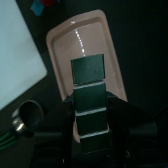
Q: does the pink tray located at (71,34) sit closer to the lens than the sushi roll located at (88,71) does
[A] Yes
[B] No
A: B
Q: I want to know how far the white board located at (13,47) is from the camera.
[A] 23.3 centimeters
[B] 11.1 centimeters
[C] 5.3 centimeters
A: A
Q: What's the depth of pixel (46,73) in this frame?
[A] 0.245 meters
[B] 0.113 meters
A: A
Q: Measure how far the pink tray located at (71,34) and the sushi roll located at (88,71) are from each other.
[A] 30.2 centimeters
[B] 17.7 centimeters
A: B
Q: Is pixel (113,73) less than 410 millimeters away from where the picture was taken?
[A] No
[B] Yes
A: B
